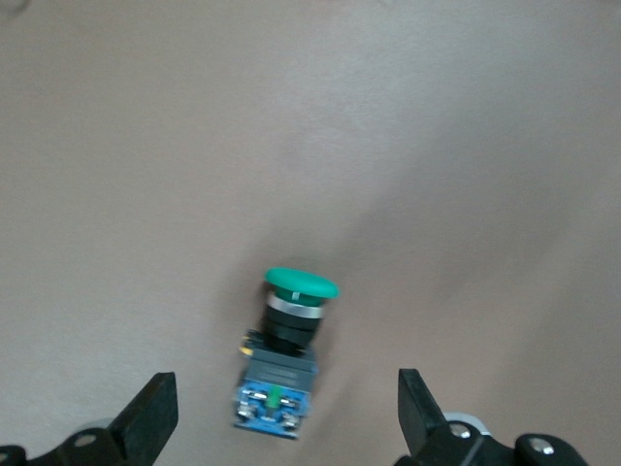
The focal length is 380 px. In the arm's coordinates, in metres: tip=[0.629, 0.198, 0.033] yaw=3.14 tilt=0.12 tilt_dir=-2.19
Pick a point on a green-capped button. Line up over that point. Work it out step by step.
Green-capped button: at (298, 286)
Where the gripper would land: (289, 367)
Gap right in the image ≈ 0.005 m
Gap up in the image ≈ 0.038 m
Image right, in the arm's axes = (cos(yaw), sin(yaw)) = (cos(3.14), sin(3.14)) = (-1.000, 0.002)
Image up, in the arm's axes = (-sin(yaw), cos(yaw)) = (-0.002, -1.000)
Move = gap right × image right + gap up × image up = 0.005 × (-1.000, 0.002) + 0.038 × (-0.002, -1.000) = (-0.005, -0.038) m
Goal = tip + move = (0.629, 0.198) + (-0.005, -0.038) = (0.624, 0.160) m
Length of the move = √((-0.005)² + (-0.038)²) = 0.038 m
Lined up before moving (within 0.02 m)? 0.038 ≥ 0.02, so no
